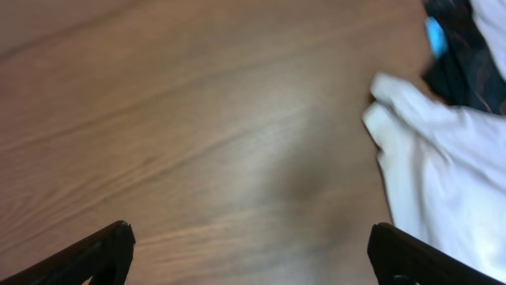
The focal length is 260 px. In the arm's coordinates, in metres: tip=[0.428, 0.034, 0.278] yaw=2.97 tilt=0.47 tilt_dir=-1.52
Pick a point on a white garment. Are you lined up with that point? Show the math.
White garment: pixel (439, 141)
Where the gripper would land: (273, 171)
Offset right in the picture ≈ 0.201 m
Offset up in the picture ≈ 0.043 m
Picture right, in the arm's axes = (cos(yaw), sin(yaw)) = (cos(2.97), sin(2.97)) = (-0.985, 0.171)
Picture up, in the arm's axes = (-sin(yaw), cos(yaw)) = (-0.171, -0.985)
Move = offset right × picture right + offset up × picture up = 0.201 × (-0.985, 0.171) + 0.043 × (-0.171, -0.985) = (-0.205, -0.008) m
Target = tip + move = (0.428, 0.034) + (-0.205, -0.008) = (0.223, 0.026) m
Length of the move = √((-0.205)² + (-0.008)²) = 0.205 m
Lined up (within 0.02 m)? 0.205 ≥ 0.02, so no
